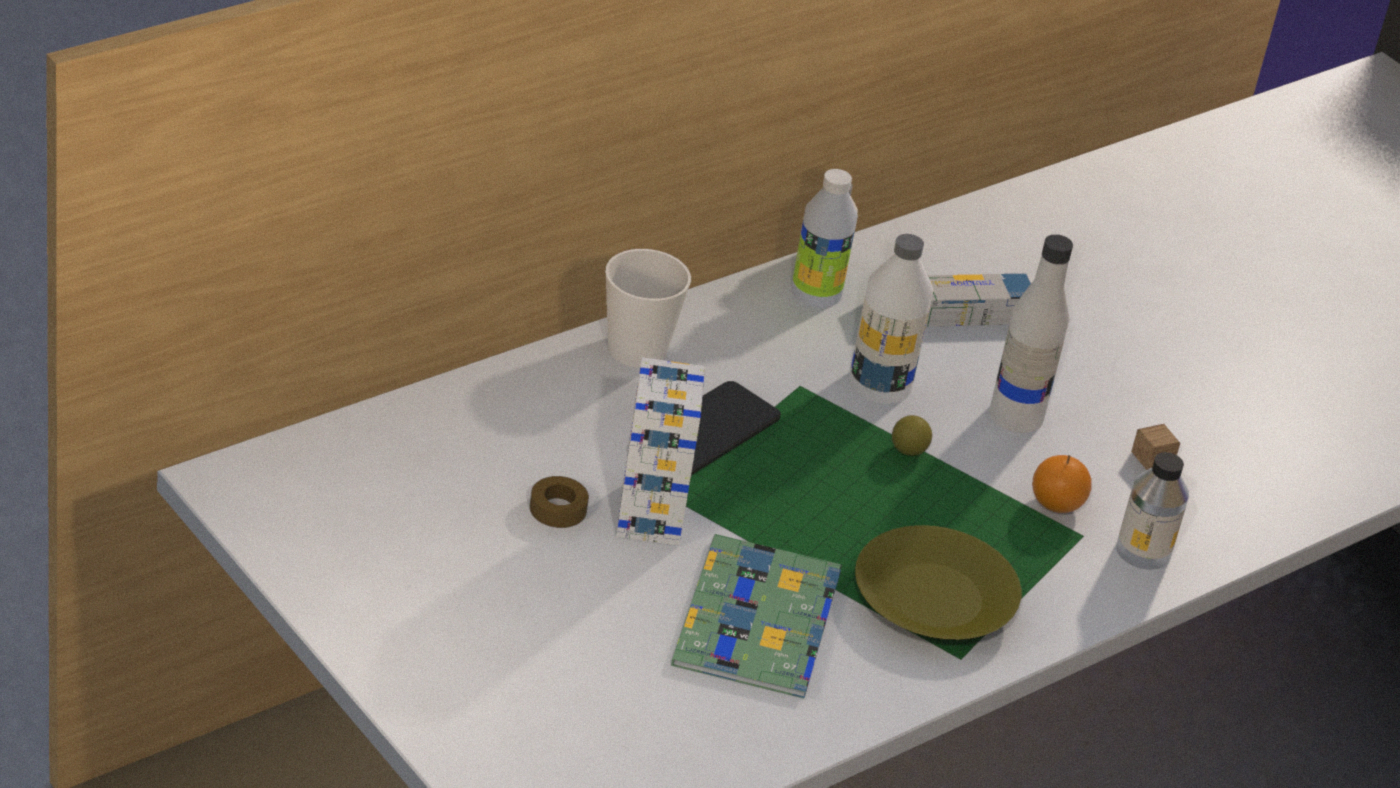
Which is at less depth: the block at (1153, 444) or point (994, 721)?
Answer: block at (1153, 444)
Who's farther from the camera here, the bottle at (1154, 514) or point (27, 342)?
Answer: point (27, 342)
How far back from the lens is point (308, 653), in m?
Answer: 2.92
